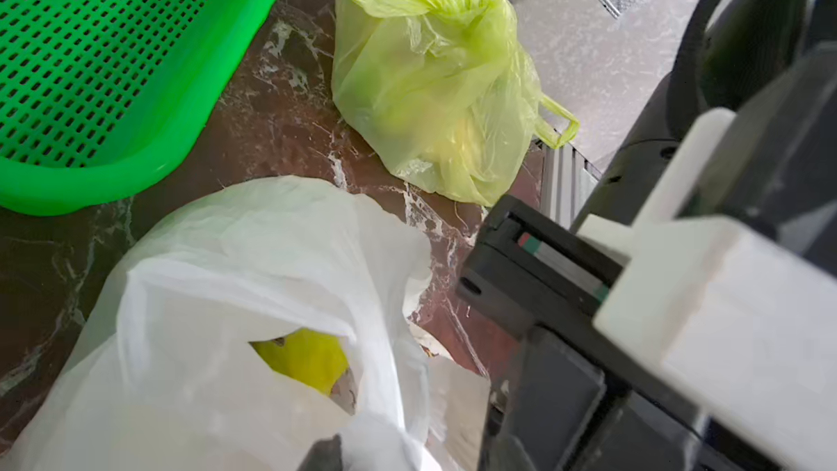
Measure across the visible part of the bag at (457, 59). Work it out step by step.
Real size ≈ 17.5 cm
Opposite edges: (348, 123), (516, 25)
Apparent size = sqrt((516 - 348)^2 + (123 - 25)^2) = 194 px
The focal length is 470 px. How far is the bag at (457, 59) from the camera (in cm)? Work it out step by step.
Depth = focal length * real size / apparent size = 470 * 17.5 / 194 = 42.4 cm
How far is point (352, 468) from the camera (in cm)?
9.0
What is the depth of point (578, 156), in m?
0.765
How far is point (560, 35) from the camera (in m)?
0.661
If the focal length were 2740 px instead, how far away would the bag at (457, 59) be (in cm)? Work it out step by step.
Depth = focal length * real size / apparent size = 2740 * 17.5 / 194 = 247.2 cm
